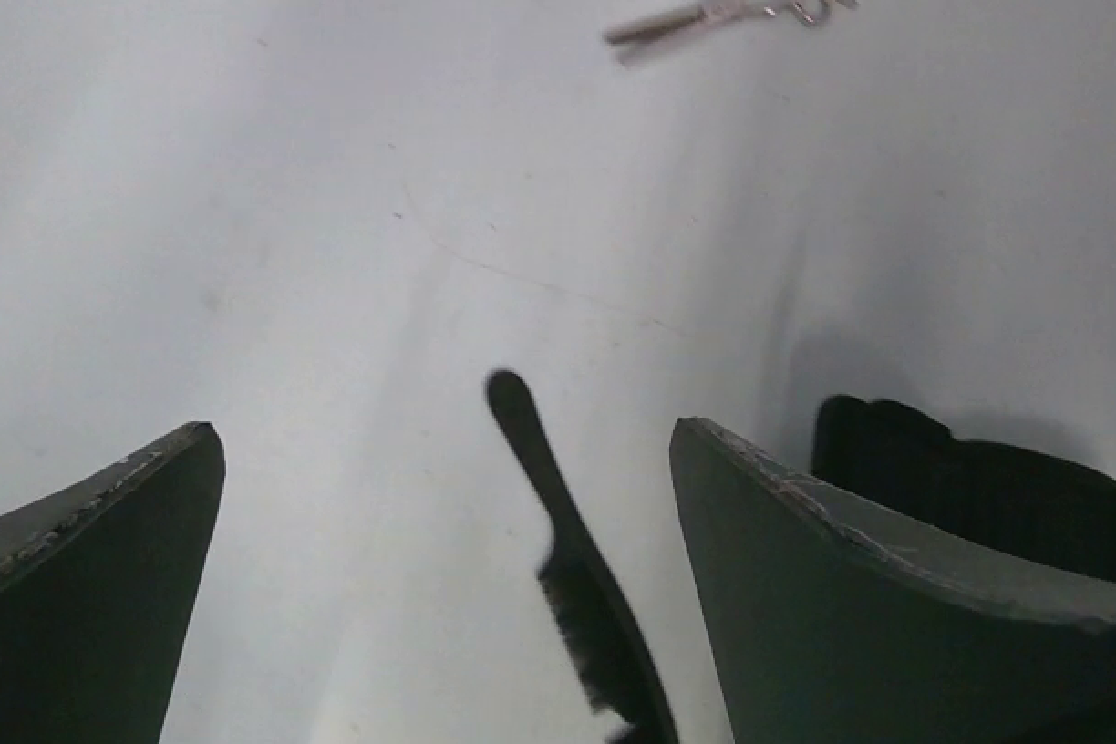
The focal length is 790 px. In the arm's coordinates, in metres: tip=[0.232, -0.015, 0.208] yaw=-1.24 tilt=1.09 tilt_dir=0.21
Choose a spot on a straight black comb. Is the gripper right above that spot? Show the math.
Straight black comb: pixel (615, 670)
Going straight down, the gripper lands at: (342, 480)
Error right in the image ≈ 0.125 m
Error up in the image ≈ -0.084 m
Image right, in the arm's axes = (cos(yaw), sin(yaw)) = (cos(-1.24), sin(-1.24)) = (0.325, -0.946)
Image up, in the arm's axes = (-sin(yaw), cos(yaw)) = (0.946, 0.325)
Move = error right × image right + error up × image up = 0.125 × (0.325, -0.946) + (-0.084) × (0.946, 0.325) = (-0.039, -0.146) m
New position = tip + move = (0.232, -0.015) + (-0.039, -0.146) = (0.193, -0.161) m
Length of the move = √((-0.039)² + (-0.146)²) = 0.151 m
Lined up (within 0.02 m)? 0.151 ≥ 0.02, so no
